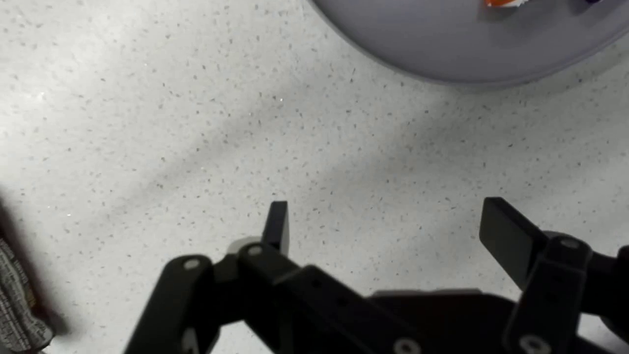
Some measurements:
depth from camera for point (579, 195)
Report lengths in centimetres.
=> 27.0 centimetres
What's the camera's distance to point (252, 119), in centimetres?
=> 23.9 centimetres
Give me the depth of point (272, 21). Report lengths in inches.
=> 8.6 inches
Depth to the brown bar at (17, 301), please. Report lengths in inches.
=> 10.2 inches
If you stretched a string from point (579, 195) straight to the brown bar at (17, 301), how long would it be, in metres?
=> 0.422 metres
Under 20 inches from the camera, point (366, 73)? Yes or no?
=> yes
